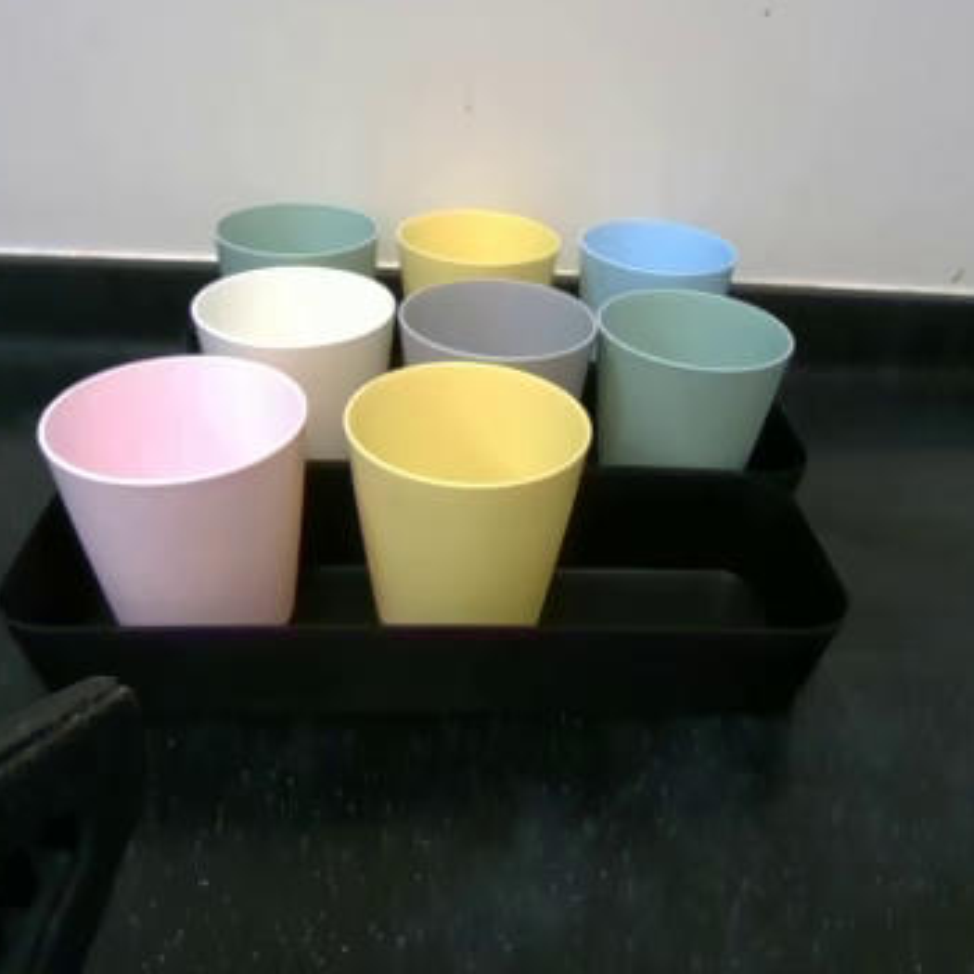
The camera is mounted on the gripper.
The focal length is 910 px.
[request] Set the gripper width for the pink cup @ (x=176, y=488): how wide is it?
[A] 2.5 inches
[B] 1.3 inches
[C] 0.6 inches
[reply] [A] 2.5 inches
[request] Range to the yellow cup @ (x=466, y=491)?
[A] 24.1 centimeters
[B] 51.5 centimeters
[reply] [A] 24.1 centimeters
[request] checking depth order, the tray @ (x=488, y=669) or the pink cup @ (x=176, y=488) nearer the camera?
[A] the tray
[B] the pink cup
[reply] [B] the pink cup
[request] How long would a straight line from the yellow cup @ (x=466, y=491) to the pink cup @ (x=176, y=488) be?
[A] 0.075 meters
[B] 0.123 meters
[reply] [A] 0.075 meters
